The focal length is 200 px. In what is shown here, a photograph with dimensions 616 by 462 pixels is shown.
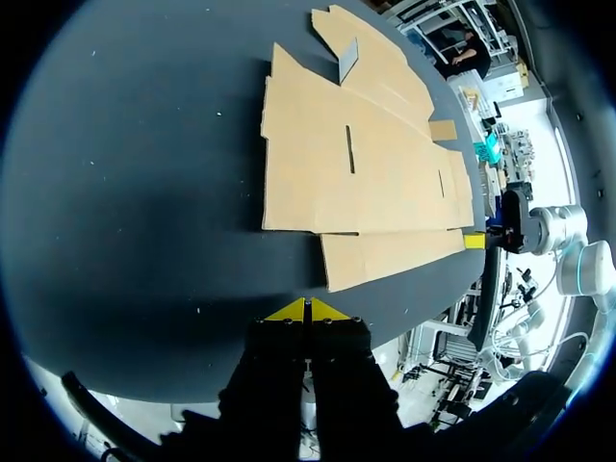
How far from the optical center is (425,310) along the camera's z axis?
21.5 centimetres

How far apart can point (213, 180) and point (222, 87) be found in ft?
0.22

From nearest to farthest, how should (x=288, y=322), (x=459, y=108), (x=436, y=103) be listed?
(x=288, y=322), (x=436, y=103), (x=459, y=108)

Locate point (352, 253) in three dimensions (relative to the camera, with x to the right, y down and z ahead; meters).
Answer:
(0.030, 0.019, 0.140)

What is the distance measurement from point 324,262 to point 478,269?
1.768ft

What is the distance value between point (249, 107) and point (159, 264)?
0.11m

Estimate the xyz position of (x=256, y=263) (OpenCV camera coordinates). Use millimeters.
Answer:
(-30, 21, 111)

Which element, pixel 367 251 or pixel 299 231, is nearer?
pixel 299 231

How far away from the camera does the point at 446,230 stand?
24.6cm

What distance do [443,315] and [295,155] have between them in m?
1.80

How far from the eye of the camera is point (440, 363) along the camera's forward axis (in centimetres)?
129.8

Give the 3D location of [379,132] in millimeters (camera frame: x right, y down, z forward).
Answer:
(69, -93, 178)

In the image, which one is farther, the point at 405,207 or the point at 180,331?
the point at 405,207

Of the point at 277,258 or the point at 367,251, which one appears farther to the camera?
the point at 367,251

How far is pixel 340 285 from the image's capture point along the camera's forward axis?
12.6 centimetres

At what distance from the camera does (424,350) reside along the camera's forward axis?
126.5 cm

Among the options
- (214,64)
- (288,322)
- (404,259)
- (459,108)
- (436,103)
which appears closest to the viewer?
(288,322)

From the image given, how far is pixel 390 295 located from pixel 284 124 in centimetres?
16.7

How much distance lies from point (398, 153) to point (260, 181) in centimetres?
15.5

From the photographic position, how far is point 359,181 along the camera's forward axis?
0.510ft

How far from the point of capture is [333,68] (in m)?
0.16

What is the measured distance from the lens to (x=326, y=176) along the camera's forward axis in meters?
0.14

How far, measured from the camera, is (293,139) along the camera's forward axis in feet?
0.38
